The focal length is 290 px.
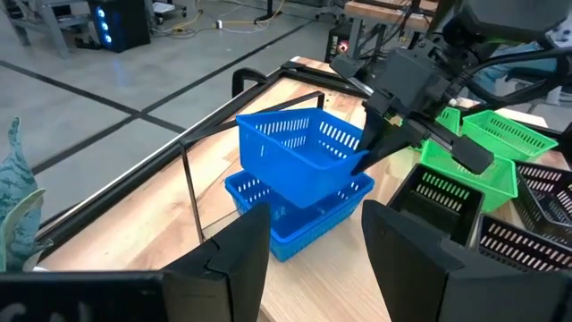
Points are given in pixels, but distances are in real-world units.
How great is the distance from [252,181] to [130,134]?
1869mm

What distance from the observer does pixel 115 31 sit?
111.34 inches

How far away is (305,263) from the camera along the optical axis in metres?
0.34

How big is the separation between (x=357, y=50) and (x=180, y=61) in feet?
5.95

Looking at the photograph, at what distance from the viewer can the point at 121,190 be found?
0.44m

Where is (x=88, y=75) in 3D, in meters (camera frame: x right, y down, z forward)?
(-1.780, -0.780, 2.538)

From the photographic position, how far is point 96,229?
40.0 centimetres

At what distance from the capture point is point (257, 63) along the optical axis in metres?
2.96

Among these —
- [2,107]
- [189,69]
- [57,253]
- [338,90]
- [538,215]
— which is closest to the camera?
[57,253]

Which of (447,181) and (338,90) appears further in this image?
(338,90)

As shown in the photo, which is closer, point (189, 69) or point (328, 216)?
point (328, 216)

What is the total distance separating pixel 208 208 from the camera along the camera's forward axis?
44.7 centimetres

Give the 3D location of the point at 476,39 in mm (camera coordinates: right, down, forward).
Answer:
(162, -107, 248)

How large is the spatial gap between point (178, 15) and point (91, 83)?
2.00m

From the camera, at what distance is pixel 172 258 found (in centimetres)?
37.6

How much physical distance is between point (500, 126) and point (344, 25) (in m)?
2.17

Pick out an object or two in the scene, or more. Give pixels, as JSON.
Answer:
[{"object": "blue perforated plastic basket", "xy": [298, 154]}]

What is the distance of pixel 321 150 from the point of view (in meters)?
0.40
